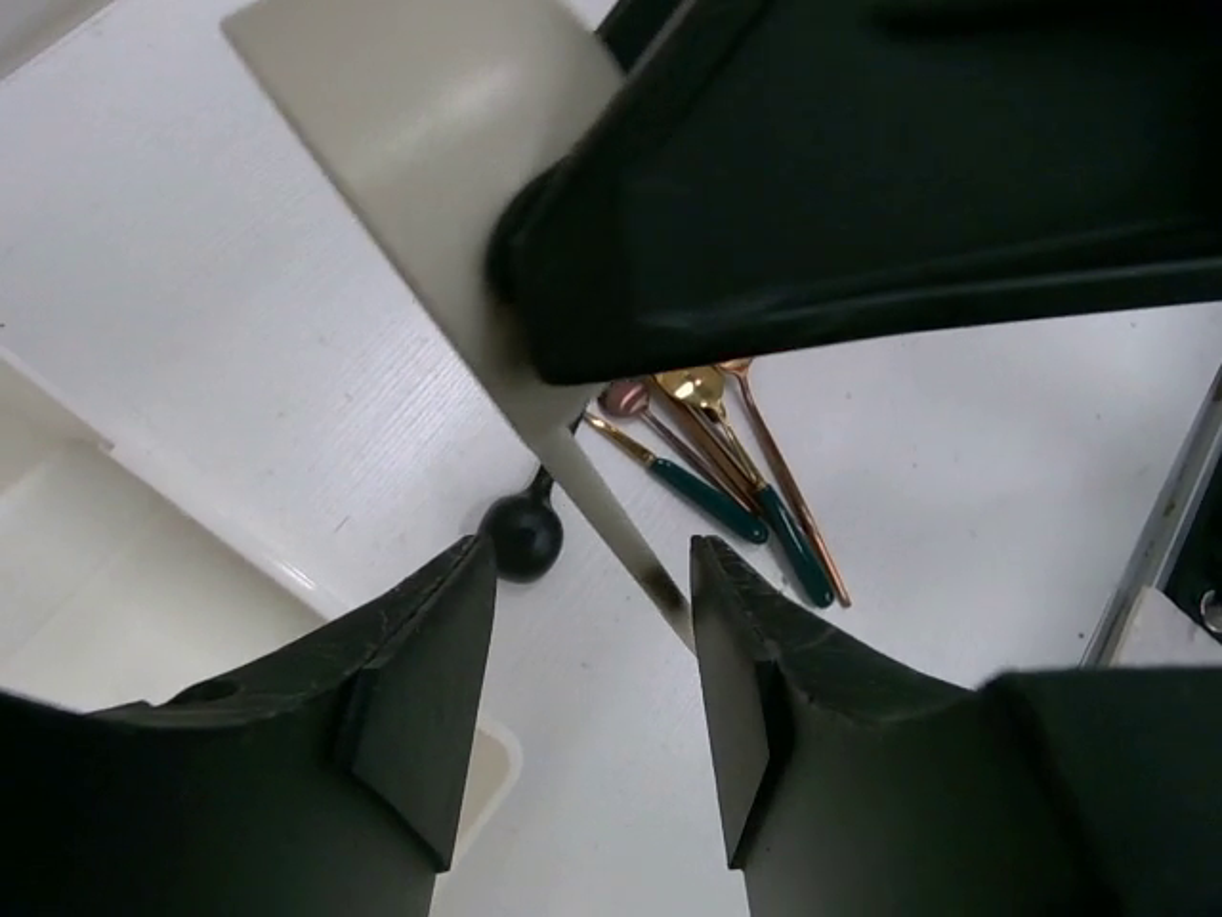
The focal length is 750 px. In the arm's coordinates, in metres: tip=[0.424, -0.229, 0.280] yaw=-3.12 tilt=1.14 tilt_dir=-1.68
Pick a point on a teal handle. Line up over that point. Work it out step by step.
Teal handle: at (707, 497)
Spot straight below the gripper: (475, 610)
Offset right in the image ≈ 0.129 m
Offset up in the image ≈ 0.064 m
Image right, in the arm's axes = (cos(yaw), sin(yaw)) = (cos(-3.12), sin(-3.12)) = (-1.000, -0.022)
Image up, in the arm's axes = (-sin(yaw), cos(yaw)) = (0.022, -1.000)
Move = offset right × image right + offset up × image up = 0.129 × (-1.000, -0.022) + 0.064 × (0.022, -1.000) = (-0.128, -0.067) m
Goal = tip + move = (0.424, -0.229) + (-0.128, -0.067) = (0.296, -0.296) m
Length of the move = √((-0.128)² + (-0.067)²) = 0.144 m
Lined up before the move (within 0.02 m)? 0.144 ≥ 0.02, so no
